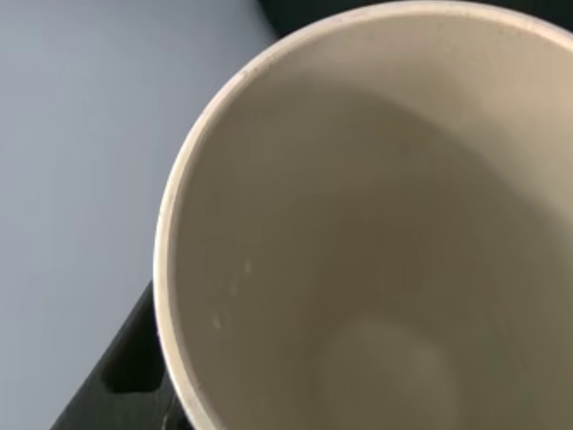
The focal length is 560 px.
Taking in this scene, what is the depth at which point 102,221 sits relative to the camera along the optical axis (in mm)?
331

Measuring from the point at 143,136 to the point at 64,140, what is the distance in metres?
0.044

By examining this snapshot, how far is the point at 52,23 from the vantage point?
38.6 cm

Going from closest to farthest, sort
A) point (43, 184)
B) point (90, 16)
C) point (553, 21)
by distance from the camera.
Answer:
1. point (553, 21)
2. point (43, 184)
3. point (90, 16)

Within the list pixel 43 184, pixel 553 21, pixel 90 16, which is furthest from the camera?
pixel 90 16

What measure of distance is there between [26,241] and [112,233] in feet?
0.141

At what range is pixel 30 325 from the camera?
30.0cm

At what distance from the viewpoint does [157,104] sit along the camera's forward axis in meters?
0.375

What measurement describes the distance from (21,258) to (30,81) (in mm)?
115

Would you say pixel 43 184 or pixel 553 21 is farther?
pixel 43 184

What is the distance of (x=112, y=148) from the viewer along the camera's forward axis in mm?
352

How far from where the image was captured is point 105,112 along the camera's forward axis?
0.363 meters

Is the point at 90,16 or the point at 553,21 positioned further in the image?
the point at 90,16

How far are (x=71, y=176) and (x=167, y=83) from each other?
9.1cm

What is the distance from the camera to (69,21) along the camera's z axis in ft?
1.280

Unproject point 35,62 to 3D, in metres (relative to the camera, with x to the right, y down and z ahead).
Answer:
(-0.152, -0.093, 0.369)

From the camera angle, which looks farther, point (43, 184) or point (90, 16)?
point (90, 16)

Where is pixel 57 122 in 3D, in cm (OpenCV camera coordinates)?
(-13.3, -5.4, 35.3)

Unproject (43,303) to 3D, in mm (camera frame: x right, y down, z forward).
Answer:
(-125, 47, 306)

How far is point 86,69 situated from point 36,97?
0.036 m

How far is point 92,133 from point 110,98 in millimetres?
28

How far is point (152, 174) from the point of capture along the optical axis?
13.80 inches

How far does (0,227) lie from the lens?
1.045 feet
